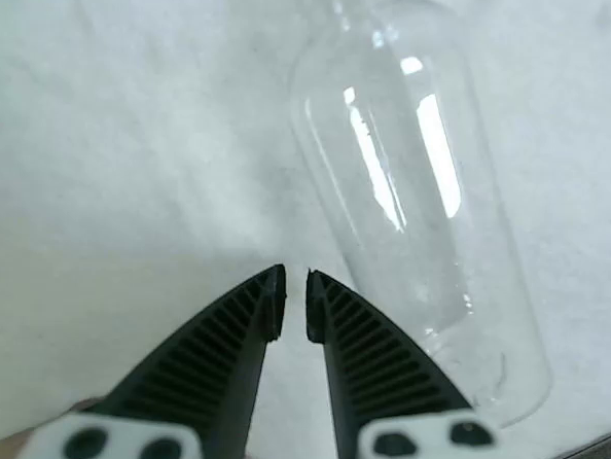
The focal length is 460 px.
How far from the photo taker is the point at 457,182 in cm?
14.7

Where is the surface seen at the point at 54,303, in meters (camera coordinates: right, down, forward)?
(-0.072, 0.021, 0.136)

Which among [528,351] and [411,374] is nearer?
[411,374]

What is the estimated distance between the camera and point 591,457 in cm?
17.9

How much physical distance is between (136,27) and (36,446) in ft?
0.326

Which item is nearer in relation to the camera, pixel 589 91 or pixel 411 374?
pixel 411 374

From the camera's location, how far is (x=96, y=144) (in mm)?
128

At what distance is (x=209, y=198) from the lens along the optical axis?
0.136 m

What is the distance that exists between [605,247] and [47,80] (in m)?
0.181

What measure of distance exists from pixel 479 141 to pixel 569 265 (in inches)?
2.24

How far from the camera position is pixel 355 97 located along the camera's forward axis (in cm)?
13.4

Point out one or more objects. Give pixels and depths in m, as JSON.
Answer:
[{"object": "capless bottle", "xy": [412, 183], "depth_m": 0.144}]

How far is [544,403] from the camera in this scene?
0.562 ft

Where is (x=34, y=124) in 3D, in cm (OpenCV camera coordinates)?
(-7.1, -2.8, 12.4)

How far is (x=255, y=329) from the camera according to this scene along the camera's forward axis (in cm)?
11.4

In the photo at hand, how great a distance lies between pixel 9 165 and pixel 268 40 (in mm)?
77

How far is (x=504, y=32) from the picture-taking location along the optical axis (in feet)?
0.455
